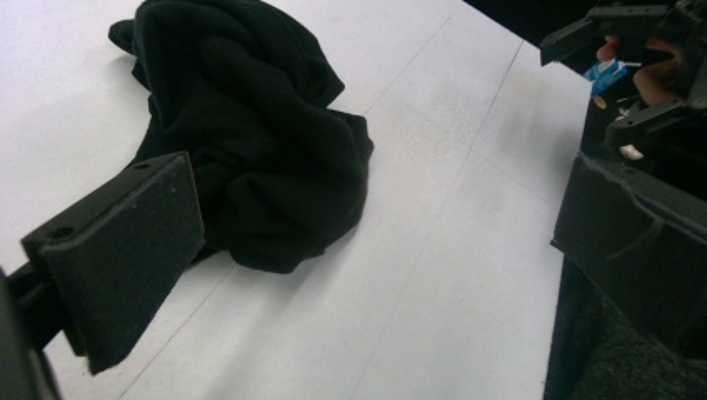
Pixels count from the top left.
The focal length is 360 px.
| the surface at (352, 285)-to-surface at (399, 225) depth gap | 1.4in |
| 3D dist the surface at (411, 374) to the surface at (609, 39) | 11.4in |
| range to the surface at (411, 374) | 8.0in |
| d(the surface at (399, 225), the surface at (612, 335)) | 6.2in |
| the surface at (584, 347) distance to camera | 9.5in |
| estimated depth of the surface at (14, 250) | 6.8in |
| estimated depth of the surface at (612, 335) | 9.3in |
